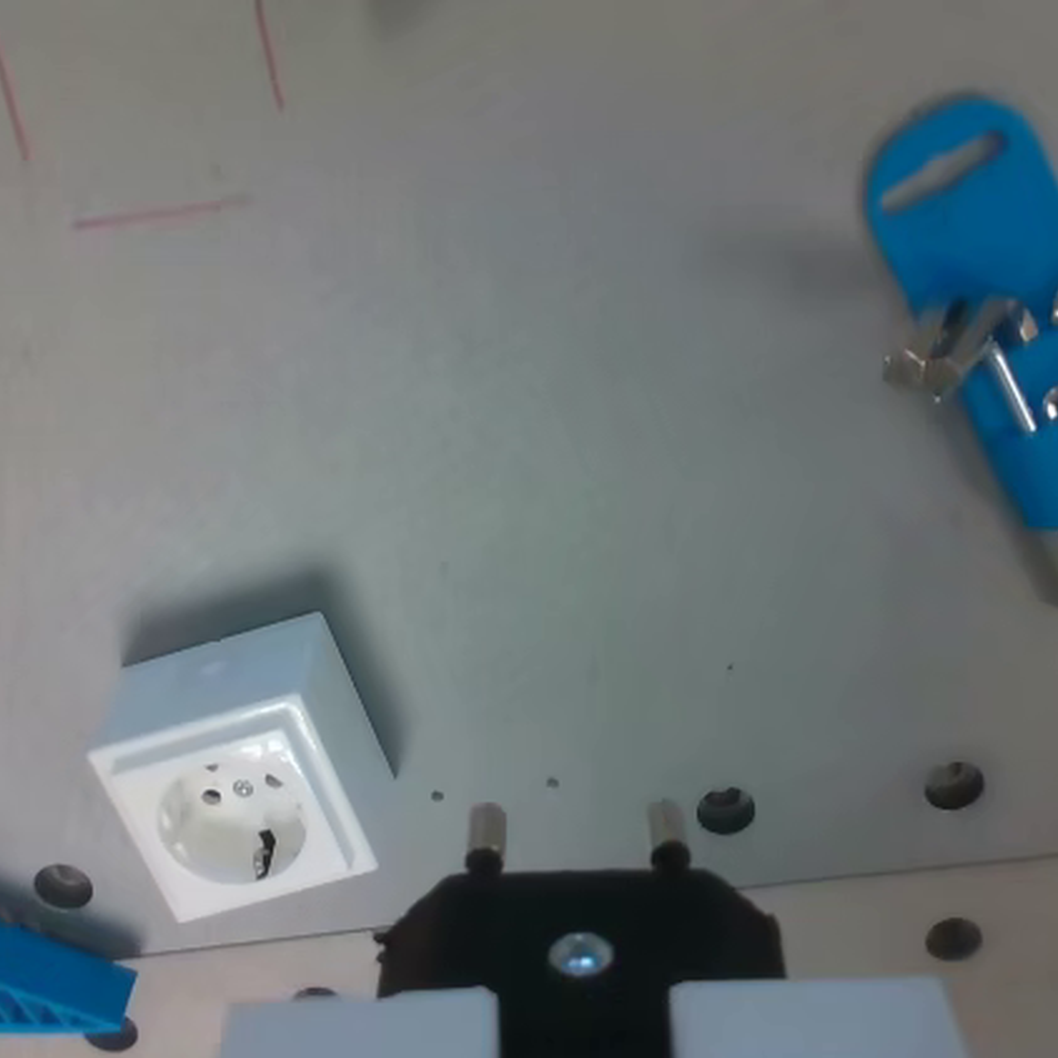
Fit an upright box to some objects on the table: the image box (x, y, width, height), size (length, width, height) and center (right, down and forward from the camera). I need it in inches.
- white power socket: [90, 614, 301, 306]; [2.5, 2.4, 2.0]; [-3.1, 2.5, 16.9] in

